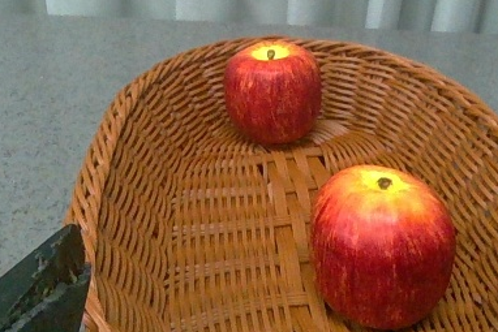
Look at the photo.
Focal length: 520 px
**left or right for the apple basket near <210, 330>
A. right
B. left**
B.

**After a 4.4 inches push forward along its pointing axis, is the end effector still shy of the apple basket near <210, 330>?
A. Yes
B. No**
B.

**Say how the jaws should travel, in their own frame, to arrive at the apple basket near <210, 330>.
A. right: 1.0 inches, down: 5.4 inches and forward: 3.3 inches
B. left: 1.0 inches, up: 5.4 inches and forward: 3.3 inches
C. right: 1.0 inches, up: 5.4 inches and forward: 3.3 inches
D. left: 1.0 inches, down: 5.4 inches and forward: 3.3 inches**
D.

